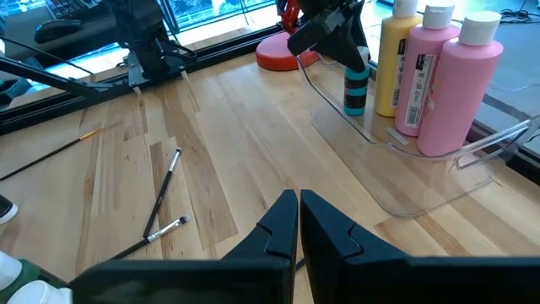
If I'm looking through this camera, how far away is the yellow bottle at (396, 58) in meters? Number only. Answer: 0.347
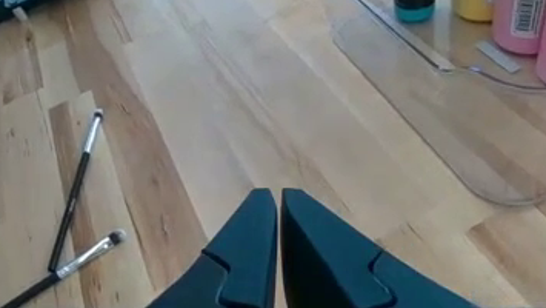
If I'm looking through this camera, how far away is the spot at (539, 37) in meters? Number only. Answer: 0.357
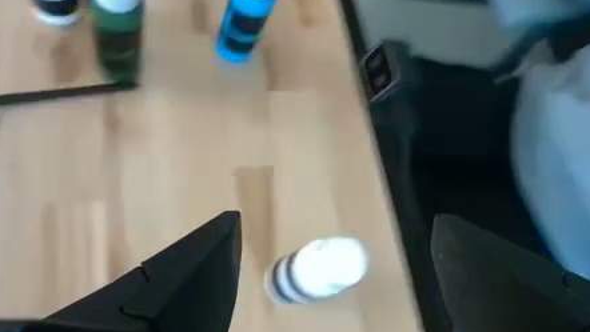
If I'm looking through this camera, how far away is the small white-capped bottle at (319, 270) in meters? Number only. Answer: 0.241
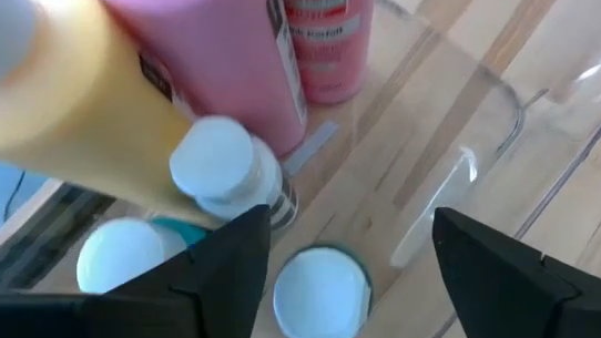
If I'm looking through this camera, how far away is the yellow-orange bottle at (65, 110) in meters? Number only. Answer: 0.087
